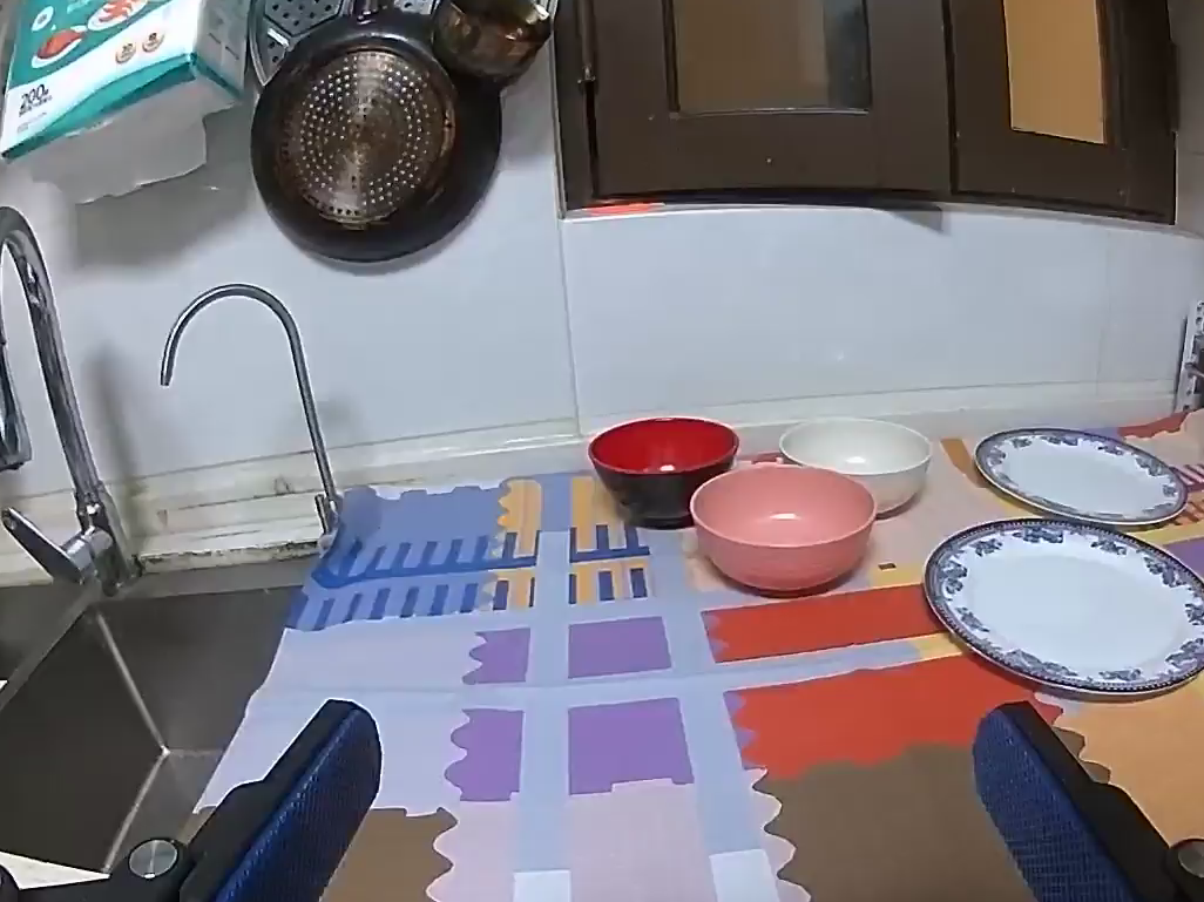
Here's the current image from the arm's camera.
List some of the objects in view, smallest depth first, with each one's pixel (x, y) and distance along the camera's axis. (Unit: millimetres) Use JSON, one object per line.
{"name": "pink bowl", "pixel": [766, 527], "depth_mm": 530}
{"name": "red and black bowl", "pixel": [653, 468], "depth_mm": 616}
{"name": "white bowl", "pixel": [890, 460], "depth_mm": 618}
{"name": "blue and white plate", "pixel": [1086, 476], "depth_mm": 622}

